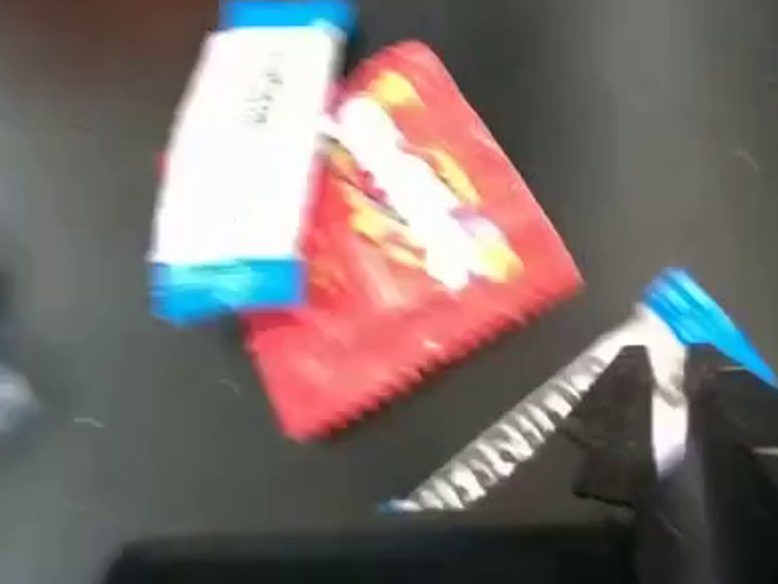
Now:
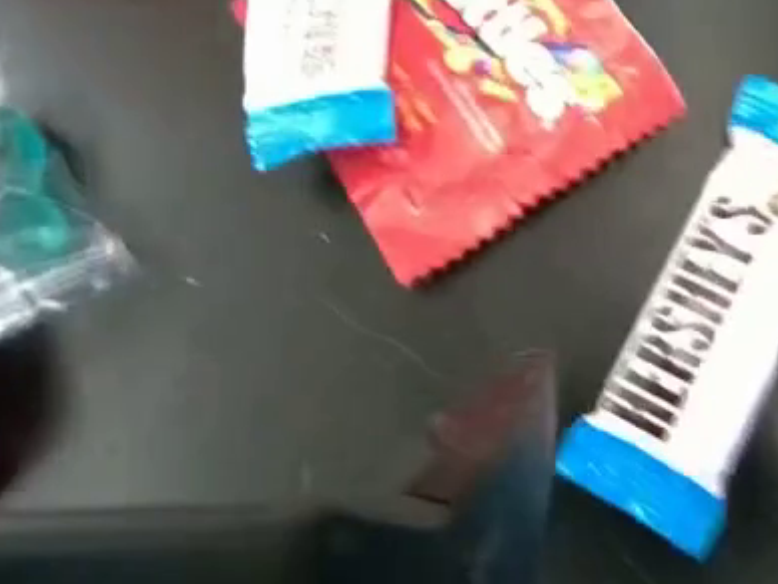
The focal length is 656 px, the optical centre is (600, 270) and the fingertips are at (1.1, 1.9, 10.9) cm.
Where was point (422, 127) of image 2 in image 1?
[332, 287]
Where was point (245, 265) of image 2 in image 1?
[147, 410]
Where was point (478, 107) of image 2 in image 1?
[386, 271]
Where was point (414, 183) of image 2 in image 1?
[318, 340]
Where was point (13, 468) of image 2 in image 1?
out of view
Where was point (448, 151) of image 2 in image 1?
[354, 311]
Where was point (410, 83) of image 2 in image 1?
[325, 245]
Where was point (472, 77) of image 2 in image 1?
[383, 242]
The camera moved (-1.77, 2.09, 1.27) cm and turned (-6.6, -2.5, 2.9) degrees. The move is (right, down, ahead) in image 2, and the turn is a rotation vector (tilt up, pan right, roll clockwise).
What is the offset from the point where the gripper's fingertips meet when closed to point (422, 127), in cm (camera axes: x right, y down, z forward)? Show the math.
Match in image 1: (332, 287)
Lens distortion: small
With the camera's turn undone = (332, 287) rotated by (6.6, 2.5, -2.9) degrees = (364, 224)
Parallax in y = 224 - 127 = 97 px
Pixels from centre = 224 - 270 = -46 px
Depth = (focal length · move down - pixels from centre · move ahead) / parallax = (656 · 2.09 - (-46) · 1.27) / 97 = (1371.04 - (-58.42)) / 97 = 1429.46 / 97 = 14.7 cm
Right of the camera = (x - centre x) · depth / focal length = (422 - 600) · 14.7 / 656 = -4.0 cm
Down from the camera = (y - centre y) · depth / focal length = (127 - 270) · 14.7 / 656 = -3.2 cm
Offset = (right, down, depth) - fingertips = (-4.0, -3.2, 14.7) - (1.1, 1.9, 10.9) = (-5.1, -5.1, 3.8) cm
Would closing now pinch that exact spot? no
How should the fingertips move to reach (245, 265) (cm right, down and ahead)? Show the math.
Match in image 1: (147, 410)
Lens distortion: small
With the camera's turn undone = (147, 410) rotated by (6.6, 2.5, -2.9) degrees = (201, 351)
Parallax in y = 351 - 265 = 86 px
Pixels from centre = 351 - 270 = 81 px
Depth = (focal length · move down - pixels from centre · move ahead) / parallax = (656 · 2.09 - 81 · 1.27) / 86 = (1371.04 - 102.87) / 86 = 1268.17 / 86 = 14.7 cm
Right of the camera = (x - centre x) · depth / focal length = (245 - 600) · 14.7 / 656 = -8.0 cm
Down from the camera = (y - centre y) · depth / focal length = (265 - 270) · 14.7 / 656 = -0.1 cm
Offset = (right, down, depth) - fingertips = (-8.0, -0.1, 14.7) - (1.1, 1.9, 10.9) = (-9.1, -2.0, 3.8) cm
Would closing now pinch that exact spot? no
